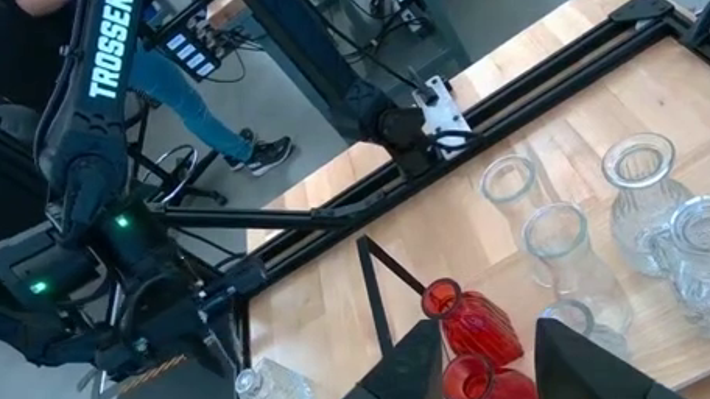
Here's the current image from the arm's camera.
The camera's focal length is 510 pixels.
### the ribbed red vase seen at (x=480, y=332) broader than 3.8cm
(A) Yes
(B) No
A

### Looking at this photo, what's the depth of the ribbed red vase seen at (x=480, y=332)?
(A) 106cm
(B) 68cm
(C) 166cm
(D) 43cm
D

